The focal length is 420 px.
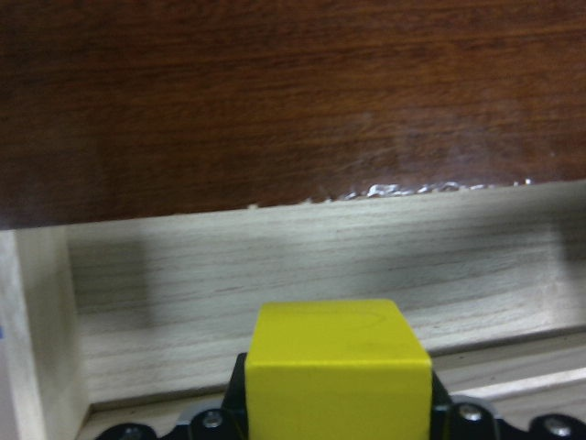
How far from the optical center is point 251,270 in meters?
0.23

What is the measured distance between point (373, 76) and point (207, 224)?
0.12 meters

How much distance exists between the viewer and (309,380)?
4.42 inches

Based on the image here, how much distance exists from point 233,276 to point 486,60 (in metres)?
0.15

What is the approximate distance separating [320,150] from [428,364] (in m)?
0.07

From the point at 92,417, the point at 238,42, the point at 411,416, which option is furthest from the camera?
the point at 92,417

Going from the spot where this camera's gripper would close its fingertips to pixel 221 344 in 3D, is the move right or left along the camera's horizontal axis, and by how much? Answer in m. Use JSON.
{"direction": "left", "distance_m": 0.053}

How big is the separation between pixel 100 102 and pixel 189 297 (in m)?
0.12

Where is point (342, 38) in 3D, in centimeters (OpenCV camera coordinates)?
(1.6, -6.1, 14.2)

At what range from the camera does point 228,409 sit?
11.6 cm

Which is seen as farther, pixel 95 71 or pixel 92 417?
pixel 92 417

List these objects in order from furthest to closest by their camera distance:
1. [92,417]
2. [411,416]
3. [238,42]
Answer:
[92,417]
[238,42]
[411,416]

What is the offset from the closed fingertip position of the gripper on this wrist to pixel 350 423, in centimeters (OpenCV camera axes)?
(0.2, -0.3, -4.6)

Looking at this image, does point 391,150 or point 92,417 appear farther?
point 92,417

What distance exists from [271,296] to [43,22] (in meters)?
0.16

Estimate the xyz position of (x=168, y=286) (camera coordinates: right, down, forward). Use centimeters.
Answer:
(-6.7, 3.4, 22.3)

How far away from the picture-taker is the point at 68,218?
0.13 m

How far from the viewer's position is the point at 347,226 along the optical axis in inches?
9.28

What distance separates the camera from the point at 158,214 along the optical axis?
0.14 meters

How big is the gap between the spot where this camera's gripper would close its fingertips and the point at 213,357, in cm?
9.1

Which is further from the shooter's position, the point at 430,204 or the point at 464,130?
the point at 430,204

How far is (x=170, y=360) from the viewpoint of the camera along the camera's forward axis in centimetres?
22.7

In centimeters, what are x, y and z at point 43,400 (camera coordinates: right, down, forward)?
(-10.4, 7.3, 17.4)

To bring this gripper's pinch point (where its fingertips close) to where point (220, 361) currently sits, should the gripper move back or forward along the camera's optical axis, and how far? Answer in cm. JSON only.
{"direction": "forward", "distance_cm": 7.1}

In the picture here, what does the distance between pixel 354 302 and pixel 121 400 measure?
14.8 centimetres

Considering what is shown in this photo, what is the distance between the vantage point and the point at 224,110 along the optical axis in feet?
0.45

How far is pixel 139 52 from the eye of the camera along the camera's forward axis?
133 millimetres
